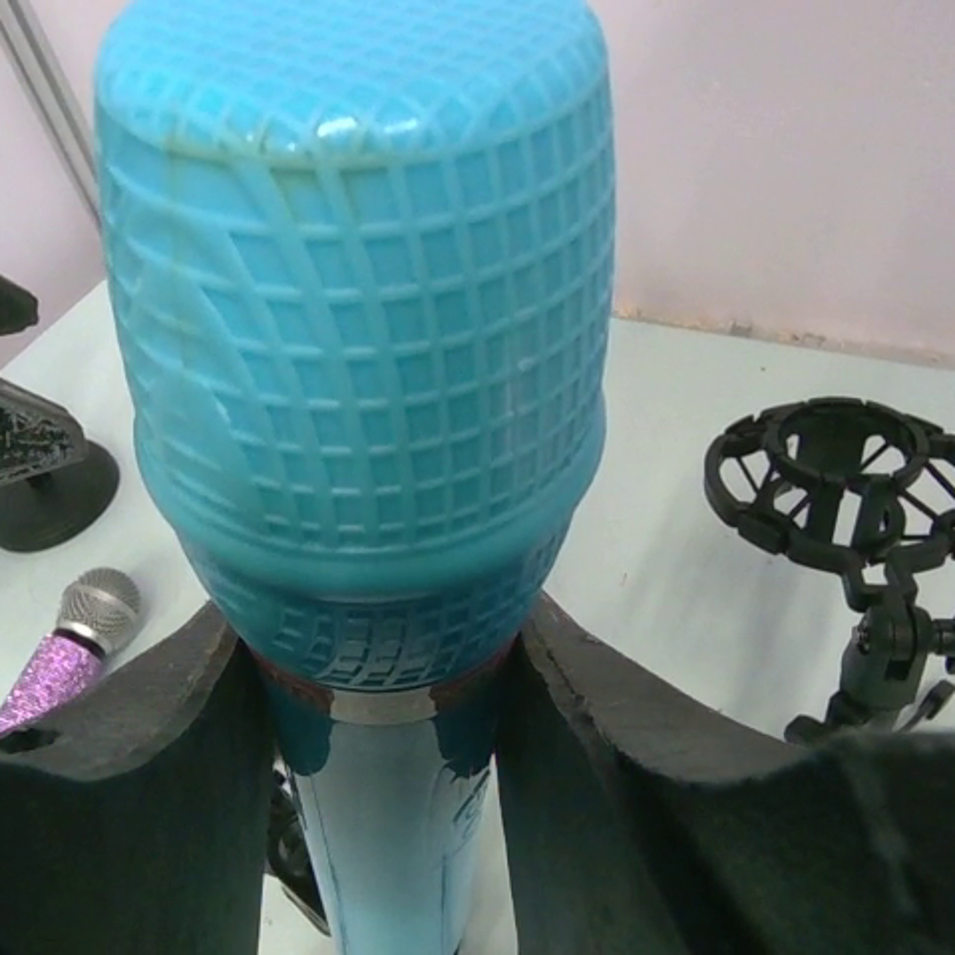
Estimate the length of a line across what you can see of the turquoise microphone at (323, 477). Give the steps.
Real span ≈ 4.1 cm
Edge pixels: (144, 477), (591, 477)
Apparent span = 591 − 144 = 447 px
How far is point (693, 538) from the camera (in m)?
0.521
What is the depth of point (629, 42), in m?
0.546
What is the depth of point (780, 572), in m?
0.491
